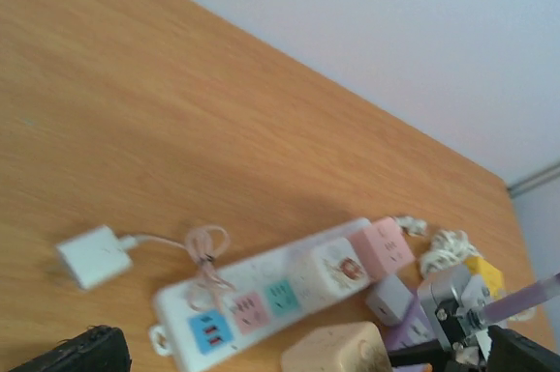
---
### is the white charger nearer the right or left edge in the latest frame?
left

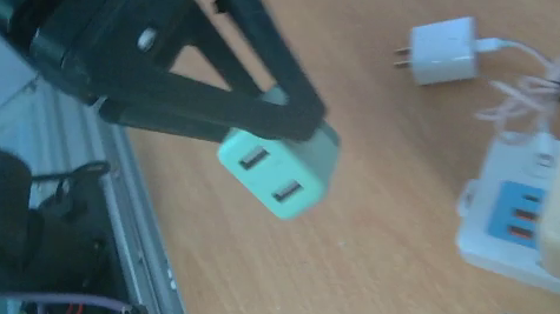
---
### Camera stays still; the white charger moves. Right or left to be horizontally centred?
left

